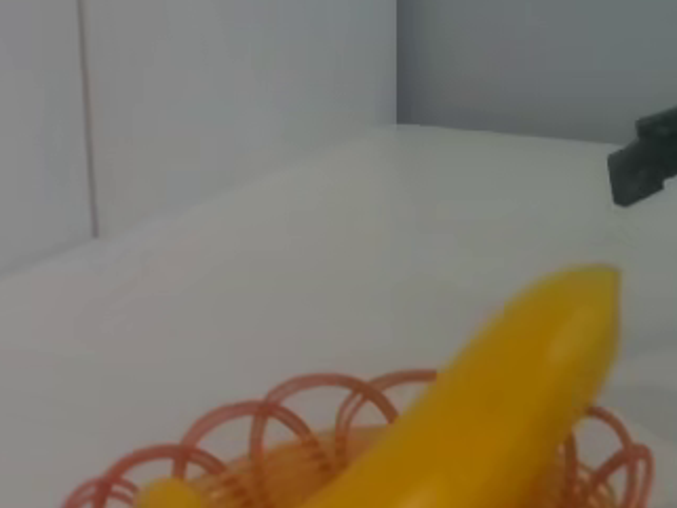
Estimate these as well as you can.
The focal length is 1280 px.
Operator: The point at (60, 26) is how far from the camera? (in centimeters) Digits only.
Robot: 68.7
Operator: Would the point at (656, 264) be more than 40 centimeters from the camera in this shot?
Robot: yes
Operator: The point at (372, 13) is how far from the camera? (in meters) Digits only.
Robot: 1.014
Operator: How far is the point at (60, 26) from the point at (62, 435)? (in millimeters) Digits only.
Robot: 278
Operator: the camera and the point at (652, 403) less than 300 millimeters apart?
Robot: no
